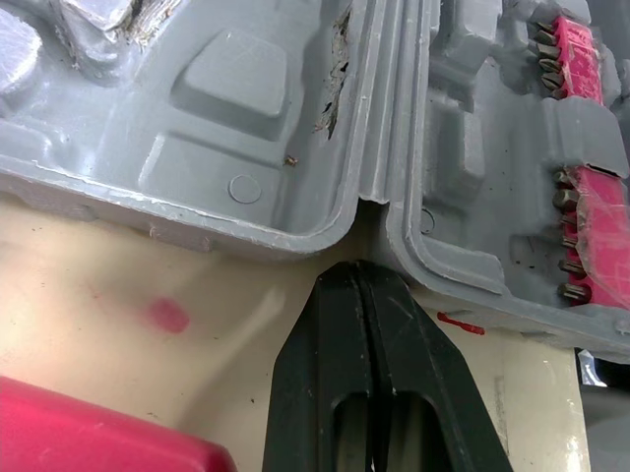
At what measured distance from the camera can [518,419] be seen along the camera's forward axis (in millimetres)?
100

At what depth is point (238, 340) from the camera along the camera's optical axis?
0.09m

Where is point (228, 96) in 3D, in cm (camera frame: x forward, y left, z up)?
(9.3, 2.2, 3.4)

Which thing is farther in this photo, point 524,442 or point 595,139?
point 595,139

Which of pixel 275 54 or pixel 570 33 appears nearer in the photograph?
pixel 275 54

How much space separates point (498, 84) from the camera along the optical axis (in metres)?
0.14

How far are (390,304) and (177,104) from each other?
6.8cm

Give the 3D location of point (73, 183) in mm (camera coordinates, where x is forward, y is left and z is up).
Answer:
(67, 43, 9)

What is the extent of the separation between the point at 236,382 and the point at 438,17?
12.2 centimetres

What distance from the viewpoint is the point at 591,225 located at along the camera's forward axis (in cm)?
11.1

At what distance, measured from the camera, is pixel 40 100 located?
83 millimetres

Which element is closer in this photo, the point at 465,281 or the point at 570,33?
the point at 465,281

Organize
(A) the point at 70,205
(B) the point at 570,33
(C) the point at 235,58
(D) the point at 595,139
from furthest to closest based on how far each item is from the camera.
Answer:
(B) the point at 570,33 > (D) the point at 595,139 > (C) the point at 235,58 > (A) the point at 70,205

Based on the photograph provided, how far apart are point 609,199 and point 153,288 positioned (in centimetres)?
12.9

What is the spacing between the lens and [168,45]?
0.10 meters

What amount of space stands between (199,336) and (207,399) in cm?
1.3

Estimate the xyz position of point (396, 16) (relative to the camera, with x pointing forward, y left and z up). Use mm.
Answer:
(110, -22, 62)

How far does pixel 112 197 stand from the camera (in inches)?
2.71

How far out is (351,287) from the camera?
0.08 m

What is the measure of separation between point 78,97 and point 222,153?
3.4 centimetres

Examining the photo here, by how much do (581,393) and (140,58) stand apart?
0.485 ft

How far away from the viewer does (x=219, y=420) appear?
78 mm

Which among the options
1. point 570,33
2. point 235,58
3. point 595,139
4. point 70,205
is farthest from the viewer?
point 570,33
